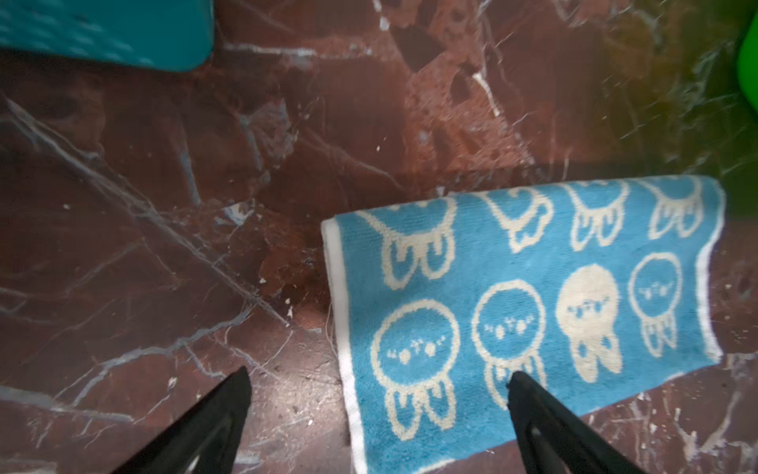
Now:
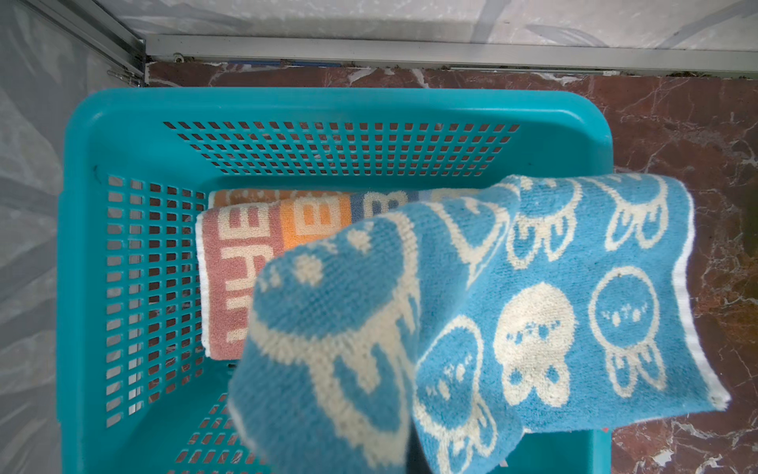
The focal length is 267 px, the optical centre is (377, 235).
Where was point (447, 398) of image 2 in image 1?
moved
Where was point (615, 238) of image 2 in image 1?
moved
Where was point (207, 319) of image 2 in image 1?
out of view
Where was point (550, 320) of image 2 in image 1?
moved
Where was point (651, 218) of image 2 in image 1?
moved
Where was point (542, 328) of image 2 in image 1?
moved
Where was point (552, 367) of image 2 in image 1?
moved
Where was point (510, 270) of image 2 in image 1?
moved
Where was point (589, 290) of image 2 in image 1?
moved
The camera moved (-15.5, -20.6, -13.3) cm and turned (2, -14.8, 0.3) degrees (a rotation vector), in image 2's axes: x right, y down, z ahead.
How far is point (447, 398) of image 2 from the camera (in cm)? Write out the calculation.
In image 1: it moved, so can't triangulate
Depth ≈ 11.8 cm
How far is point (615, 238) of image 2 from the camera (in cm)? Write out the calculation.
In image 1: it moved, so can't triangulate
Depth ≈ 14.3 cm
